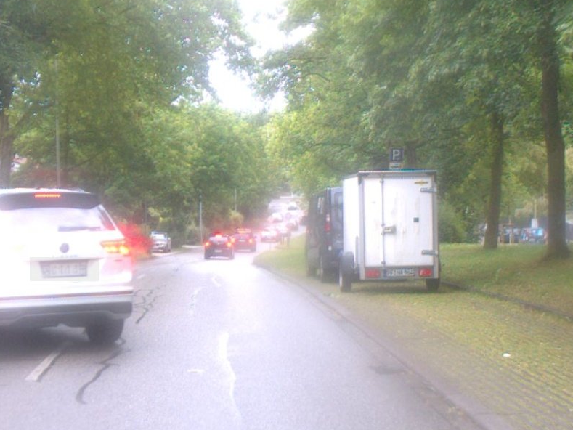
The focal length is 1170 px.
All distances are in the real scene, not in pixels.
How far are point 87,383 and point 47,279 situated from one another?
1.82 metres

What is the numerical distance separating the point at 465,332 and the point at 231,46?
2254 cm

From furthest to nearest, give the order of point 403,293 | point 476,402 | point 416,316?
point 403,293 > point 416,316 > point 476,402

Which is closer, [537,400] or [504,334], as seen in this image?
[537,400]

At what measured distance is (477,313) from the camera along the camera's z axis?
15.8m

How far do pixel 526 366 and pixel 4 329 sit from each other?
507cm

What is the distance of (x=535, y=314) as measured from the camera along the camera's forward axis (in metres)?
15.5

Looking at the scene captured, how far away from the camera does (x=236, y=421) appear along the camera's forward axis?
8.23 meters

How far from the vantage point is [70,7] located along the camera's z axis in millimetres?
29212

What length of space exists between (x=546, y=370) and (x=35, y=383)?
4.46 metres

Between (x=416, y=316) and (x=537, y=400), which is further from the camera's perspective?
(x=416, y=316)

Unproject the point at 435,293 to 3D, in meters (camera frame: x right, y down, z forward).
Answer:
(2.50, 1.26, 19.91)

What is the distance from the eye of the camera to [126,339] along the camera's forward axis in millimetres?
11740

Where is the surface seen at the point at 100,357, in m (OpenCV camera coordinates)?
(-1.84, 1.34, 11.55)

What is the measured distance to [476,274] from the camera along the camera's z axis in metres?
22.4

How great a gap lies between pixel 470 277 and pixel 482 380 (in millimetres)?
11589

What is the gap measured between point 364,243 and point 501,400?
11440mm

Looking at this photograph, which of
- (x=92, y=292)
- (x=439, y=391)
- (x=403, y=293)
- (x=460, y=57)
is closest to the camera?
(x=439, y=391)

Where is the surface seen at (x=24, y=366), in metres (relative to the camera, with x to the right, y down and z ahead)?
(-2.50, 1.38, 11.13)

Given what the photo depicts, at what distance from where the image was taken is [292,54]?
44.4m

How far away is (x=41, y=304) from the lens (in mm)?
11188

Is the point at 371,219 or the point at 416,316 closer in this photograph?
the point at 416,316

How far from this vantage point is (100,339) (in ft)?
37.8
